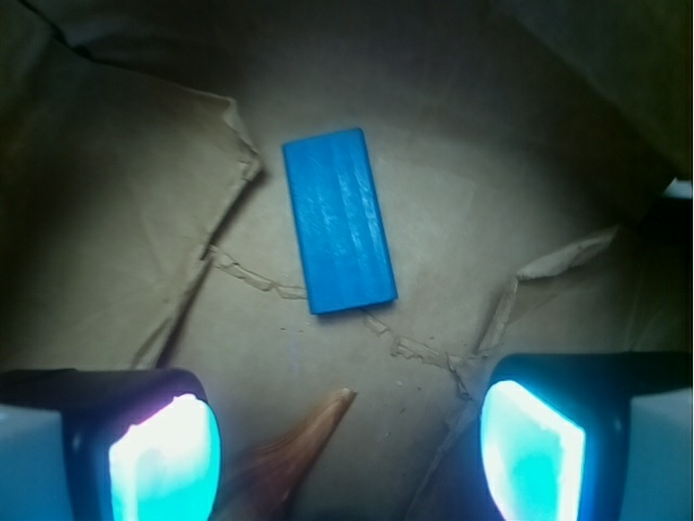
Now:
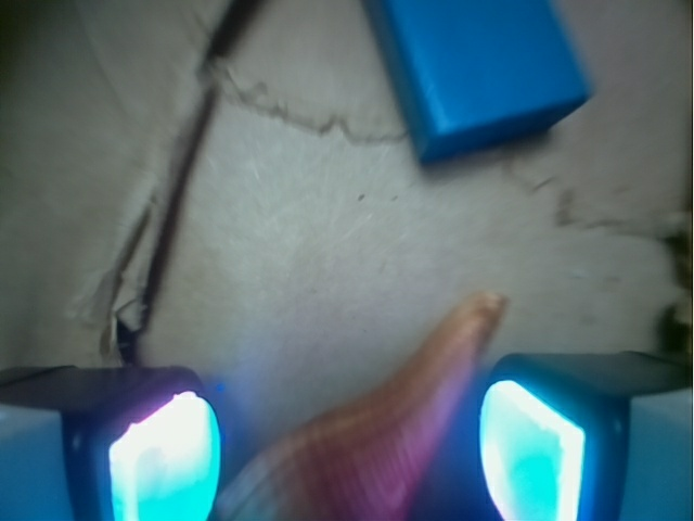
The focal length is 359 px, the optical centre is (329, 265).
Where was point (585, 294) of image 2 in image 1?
[400, 395]
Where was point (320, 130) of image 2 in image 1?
[264, 290]
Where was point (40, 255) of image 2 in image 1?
[103, 342]
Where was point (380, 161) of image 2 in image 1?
[294, 310]
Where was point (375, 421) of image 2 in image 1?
[276, 454]
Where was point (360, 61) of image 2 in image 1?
[290, 251]
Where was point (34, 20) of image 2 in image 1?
[103, 194]
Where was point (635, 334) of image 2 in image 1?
[428, 421]
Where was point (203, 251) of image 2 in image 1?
[194, 350]
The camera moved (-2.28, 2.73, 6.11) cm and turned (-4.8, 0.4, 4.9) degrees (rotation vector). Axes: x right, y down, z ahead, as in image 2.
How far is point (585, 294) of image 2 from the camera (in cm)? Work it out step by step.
Match in image 1: (400, 395)
Lens distortion: too large to triangulate
Estimated depth ≈ 6.8 cm
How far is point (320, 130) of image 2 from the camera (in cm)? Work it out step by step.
Match in image 1: (264, 290)
Lens distortion: small
Corrected for the turn = (264, 290) rotated by (4.8, -0.4, -4.9) degrees = (263, 265)
Shift in y = 265 - 130 = 135 px
Pixels from centre = 265 - 265 = 0 px
Depth = (focal length * move down - pixels from centre * move ahead) / shift = (359 * 2.73 - 0 * 6.11) / 135 = (980.07 - 0) / 135 = 980.07 / 135 = 7.3 cm
